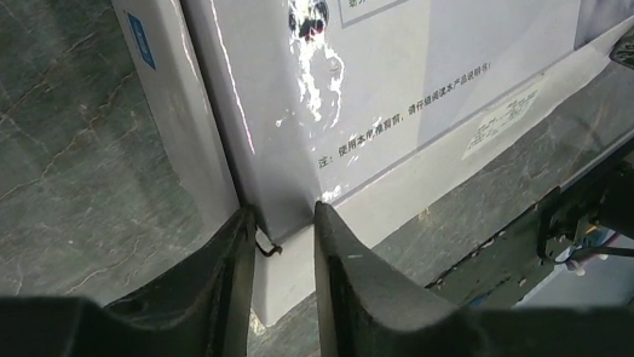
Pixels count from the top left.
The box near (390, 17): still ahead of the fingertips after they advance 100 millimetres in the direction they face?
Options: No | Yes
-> No
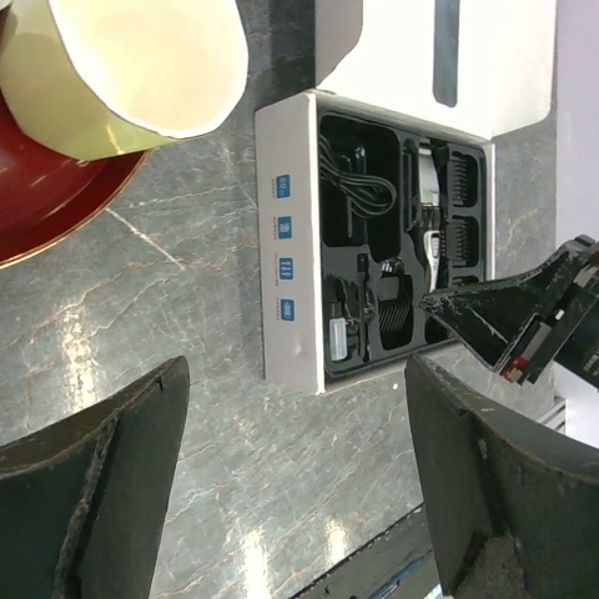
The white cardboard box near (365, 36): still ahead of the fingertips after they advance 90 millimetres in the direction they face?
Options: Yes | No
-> Yes
